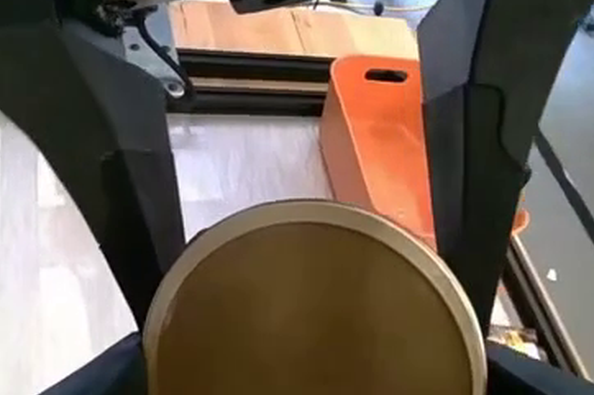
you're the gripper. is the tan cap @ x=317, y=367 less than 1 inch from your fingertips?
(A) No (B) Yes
B
